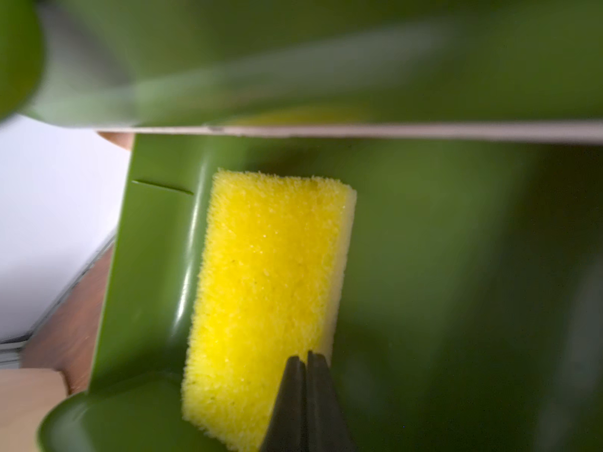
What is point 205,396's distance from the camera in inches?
4.71

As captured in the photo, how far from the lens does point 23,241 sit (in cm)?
34.7

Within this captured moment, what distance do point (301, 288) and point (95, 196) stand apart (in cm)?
37.9

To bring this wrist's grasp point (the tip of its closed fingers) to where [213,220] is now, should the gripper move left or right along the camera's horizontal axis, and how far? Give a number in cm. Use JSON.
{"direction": "left", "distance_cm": 4.4}

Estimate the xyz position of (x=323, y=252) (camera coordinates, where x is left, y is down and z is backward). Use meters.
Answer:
(-0.009, 0.010, -0.108)

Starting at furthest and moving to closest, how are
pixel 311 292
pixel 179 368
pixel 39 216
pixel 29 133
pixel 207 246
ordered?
pixel 39 216 > pixel 29 133 > pixel 179 368 > pixel 207 246 > pixel 311 292

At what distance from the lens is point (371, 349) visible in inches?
4.42

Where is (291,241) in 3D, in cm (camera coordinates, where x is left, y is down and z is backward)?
(0.5, 0.6, -11.4)

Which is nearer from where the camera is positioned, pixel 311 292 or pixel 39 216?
pixel 311 292

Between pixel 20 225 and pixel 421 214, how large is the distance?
0.489 meters

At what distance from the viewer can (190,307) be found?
0.526 feet

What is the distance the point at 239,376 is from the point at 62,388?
43.8 cm

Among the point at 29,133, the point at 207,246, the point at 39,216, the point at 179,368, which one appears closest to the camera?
the point at 207,246

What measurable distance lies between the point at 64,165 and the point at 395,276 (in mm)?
395

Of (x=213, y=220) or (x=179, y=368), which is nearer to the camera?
(x=213, y=220)

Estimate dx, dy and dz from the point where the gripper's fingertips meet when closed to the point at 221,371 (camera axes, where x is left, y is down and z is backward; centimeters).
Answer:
(3.4, 1.4, -2.2)

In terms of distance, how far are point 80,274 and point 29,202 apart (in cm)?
16.6

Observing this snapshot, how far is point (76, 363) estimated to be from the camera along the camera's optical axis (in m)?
0.379

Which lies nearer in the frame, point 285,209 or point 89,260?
point 285,209

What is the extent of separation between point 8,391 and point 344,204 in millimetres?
490

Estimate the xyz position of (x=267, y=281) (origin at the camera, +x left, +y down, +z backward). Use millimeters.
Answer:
(15, 23, -115)

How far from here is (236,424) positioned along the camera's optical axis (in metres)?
0.110

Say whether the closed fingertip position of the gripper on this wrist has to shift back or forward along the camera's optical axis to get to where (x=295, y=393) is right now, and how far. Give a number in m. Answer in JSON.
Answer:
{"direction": "back", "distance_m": 0.020}

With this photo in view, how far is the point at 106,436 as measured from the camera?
0.107m

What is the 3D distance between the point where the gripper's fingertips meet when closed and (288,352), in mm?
10

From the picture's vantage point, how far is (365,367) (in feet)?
0.372

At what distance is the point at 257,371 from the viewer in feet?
0.361
